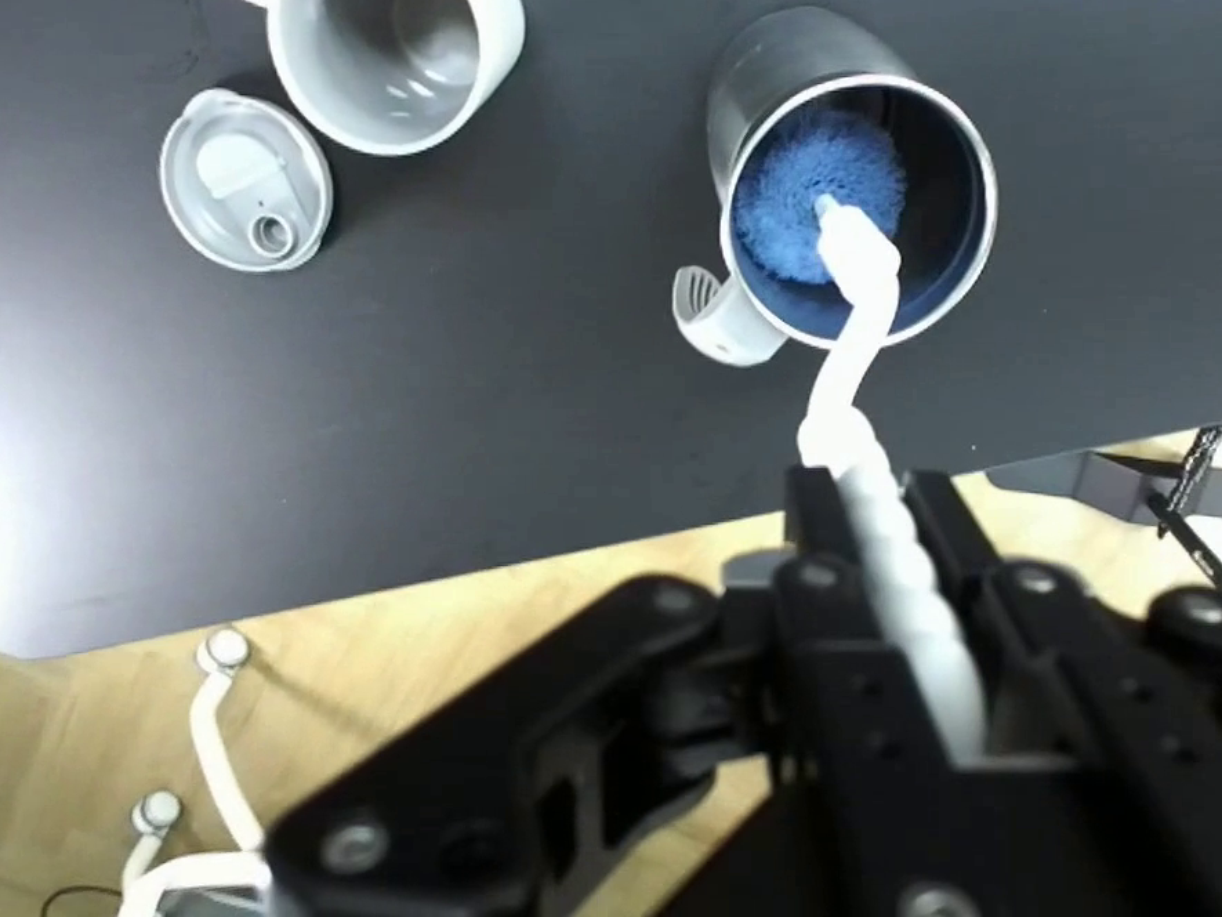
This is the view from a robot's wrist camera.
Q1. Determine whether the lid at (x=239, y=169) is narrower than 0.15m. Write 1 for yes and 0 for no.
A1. 1

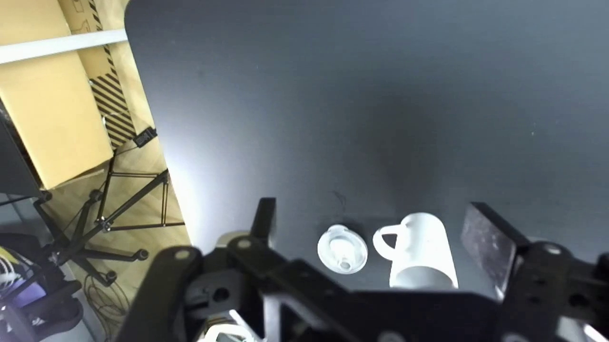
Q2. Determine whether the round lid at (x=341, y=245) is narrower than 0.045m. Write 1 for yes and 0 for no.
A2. 0

